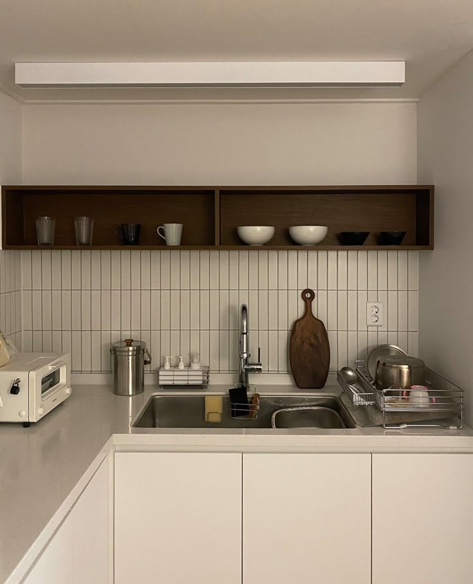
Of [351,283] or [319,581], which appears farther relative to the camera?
[351,283]

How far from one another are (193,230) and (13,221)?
2.77 ft

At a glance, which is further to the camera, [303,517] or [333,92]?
[333,92]

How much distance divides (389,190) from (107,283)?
4.72 feet

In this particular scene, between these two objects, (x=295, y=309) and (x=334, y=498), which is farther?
(x=295, y=309)

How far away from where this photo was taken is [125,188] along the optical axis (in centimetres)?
252

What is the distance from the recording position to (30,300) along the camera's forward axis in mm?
2768

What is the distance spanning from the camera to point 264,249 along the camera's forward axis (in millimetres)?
2480

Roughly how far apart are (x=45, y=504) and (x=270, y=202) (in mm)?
1772

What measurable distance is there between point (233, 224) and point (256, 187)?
28 centimetres

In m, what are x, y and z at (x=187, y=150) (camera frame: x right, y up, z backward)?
(-0.24, 0.70, -2.71)

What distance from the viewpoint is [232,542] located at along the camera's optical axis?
2016 millimetres

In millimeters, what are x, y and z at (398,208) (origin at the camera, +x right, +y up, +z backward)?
(795, 411, -2703)

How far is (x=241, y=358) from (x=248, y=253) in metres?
0.53

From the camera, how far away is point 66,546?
1.45m

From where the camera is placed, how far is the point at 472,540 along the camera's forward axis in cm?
202

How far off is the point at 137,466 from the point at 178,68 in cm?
152

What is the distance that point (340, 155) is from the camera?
2.69 meters

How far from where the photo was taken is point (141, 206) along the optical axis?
2723 mm

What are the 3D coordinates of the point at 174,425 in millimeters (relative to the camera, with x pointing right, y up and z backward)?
(-290, -624, -2582)

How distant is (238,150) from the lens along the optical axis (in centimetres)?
270
